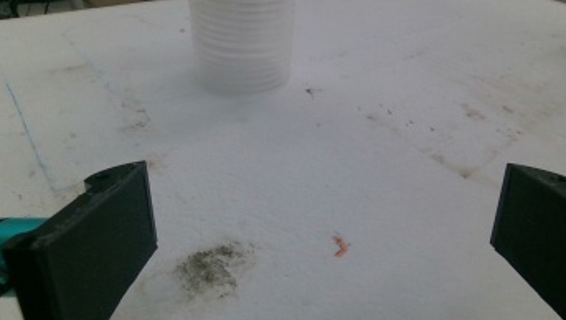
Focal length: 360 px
> Let me know the depth of the surface at (17, 160). I need it in m. Digits only.
0.185
> How far does the surface at (512, 302) sit from the surface at (514, 32) in m? Digits only.
0.380
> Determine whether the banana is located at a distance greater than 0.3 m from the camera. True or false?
banana not visible
